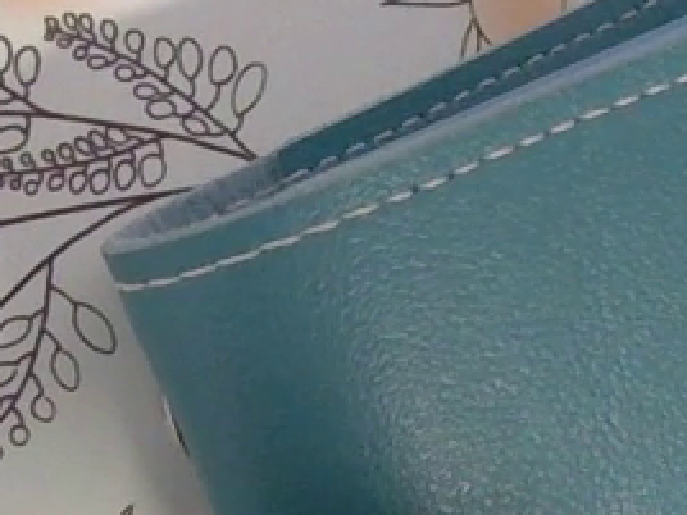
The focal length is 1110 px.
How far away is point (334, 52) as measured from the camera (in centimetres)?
10.2

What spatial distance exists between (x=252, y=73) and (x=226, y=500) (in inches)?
1.49

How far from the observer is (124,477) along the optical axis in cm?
9.5

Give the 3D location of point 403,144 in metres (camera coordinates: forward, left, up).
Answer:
(0.085, -0.005, 0.008)

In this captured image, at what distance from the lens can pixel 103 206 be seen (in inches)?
3.70

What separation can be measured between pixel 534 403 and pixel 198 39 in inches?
1.66

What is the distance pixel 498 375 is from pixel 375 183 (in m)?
0.02

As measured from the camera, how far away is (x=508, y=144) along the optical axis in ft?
0.28

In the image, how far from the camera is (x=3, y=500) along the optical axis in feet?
0.30

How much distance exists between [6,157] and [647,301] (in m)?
0.05

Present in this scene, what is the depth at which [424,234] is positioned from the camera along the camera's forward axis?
0.274 feet

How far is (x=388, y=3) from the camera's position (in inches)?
4.12

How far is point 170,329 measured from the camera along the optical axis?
81mm

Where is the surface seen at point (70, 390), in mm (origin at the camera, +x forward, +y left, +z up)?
(93, 23, -11)

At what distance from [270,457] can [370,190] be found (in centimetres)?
2.1

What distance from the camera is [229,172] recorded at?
0.10m

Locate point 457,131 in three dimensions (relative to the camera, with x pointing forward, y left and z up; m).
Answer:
(0.084, -0.009, 0.009)
